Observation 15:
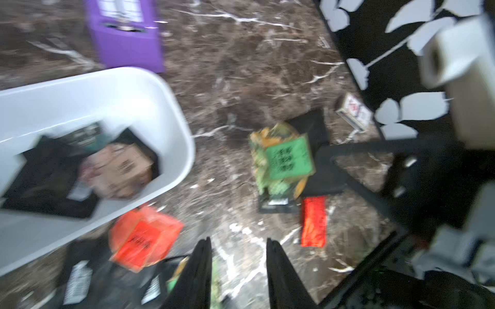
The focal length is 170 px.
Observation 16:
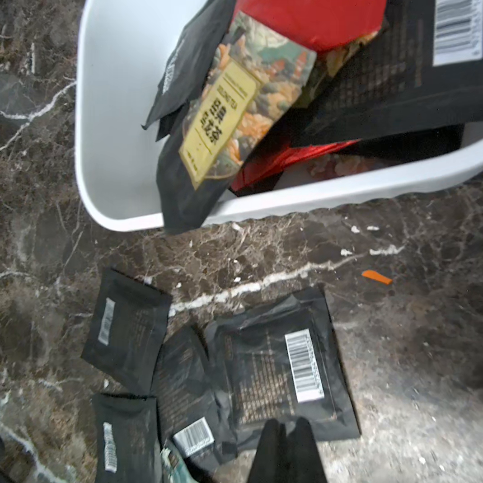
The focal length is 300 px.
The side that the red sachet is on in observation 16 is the right.
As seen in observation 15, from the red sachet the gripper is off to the right.
